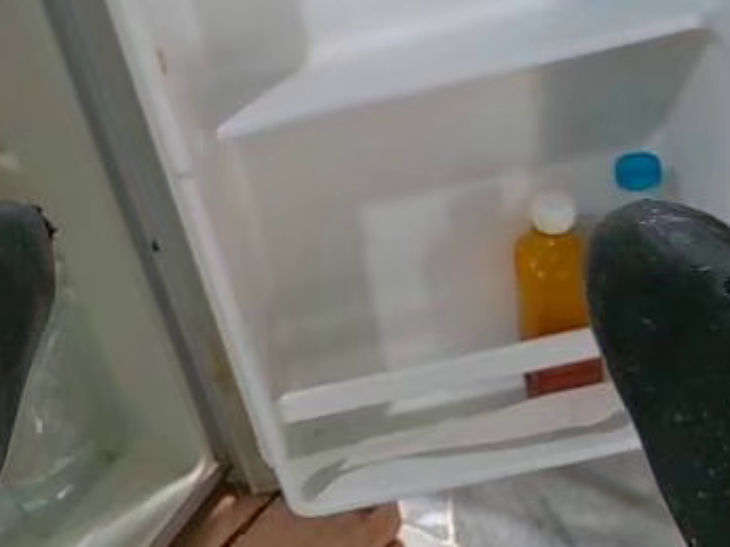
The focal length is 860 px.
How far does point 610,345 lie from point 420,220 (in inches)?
21.90

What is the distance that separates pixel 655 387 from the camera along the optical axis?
3.60 inches

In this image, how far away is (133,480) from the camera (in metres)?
0.803

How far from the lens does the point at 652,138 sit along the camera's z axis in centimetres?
61.3

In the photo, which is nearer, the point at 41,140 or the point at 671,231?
the point at 671,231

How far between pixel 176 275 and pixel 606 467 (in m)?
0.620

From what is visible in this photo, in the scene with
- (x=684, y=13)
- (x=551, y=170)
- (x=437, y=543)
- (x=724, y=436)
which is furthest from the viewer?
(x=437, y=543)

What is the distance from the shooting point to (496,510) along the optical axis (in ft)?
3.375

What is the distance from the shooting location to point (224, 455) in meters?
0.812

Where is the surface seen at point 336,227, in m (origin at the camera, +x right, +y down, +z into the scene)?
(-0.023, -0.035, 0.650)

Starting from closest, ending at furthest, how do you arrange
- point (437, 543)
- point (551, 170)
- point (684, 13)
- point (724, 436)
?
point (724, 436), point (684, 13), point (551, 170), point (437, 543)

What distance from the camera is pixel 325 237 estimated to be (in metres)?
0.654

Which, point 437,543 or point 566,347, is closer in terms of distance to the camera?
point 566,347

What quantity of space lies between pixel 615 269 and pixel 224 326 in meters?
0.500

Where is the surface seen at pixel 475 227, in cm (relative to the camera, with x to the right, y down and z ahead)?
(8.2, -3.6, 66.5)

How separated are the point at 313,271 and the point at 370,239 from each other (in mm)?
51

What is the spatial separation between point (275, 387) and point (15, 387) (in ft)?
1.826

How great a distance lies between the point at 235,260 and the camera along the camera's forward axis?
22.32 inches

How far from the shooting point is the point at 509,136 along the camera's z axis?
62.4cm

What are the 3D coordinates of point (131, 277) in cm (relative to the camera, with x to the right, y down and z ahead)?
(-18.7, 0.4, 67.8)

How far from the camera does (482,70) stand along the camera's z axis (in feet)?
1.696

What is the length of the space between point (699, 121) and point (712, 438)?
539 mm

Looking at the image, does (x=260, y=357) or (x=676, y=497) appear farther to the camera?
(x=260, y=357)
